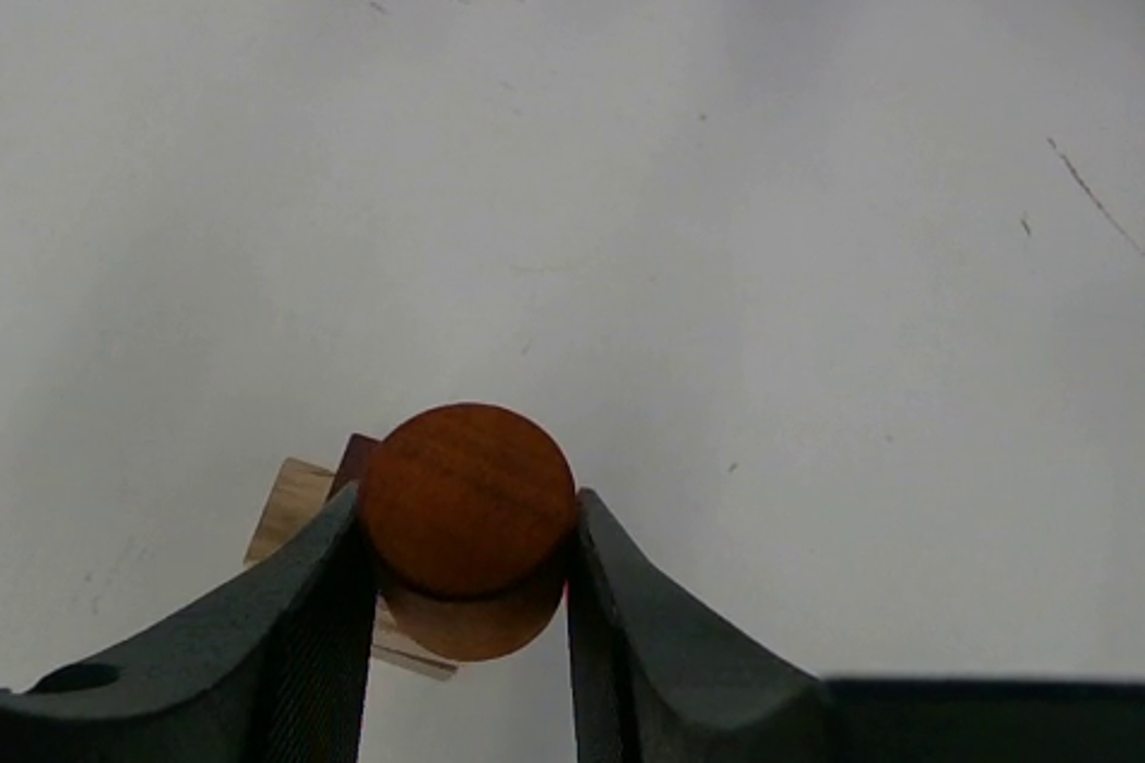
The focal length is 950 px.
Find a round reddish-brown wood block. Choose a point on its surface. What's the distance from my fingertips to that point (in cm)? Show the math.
Where the fingertips would meet: at (471, 508), depth ≈ 14.9 cm
Round reddish-brown wood block: at (470, 499), depth ≈ 12.6 cm
Ahead = object depth - fingertip depth = 12.6 - 14.9 = -2.3 cm
Right of the fingertips ≈ 0.1 cm
Down from the fingertips ≈ -0.4 cm
Straight-line distance = √(ahead² + right² + down²) = √((-2.3)² + 0.1² + (-0.4)²) = 2.3 cm
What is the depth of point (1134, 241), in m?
0.434
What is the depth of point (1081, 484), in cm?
37.9
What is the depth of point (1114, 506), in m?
0.377
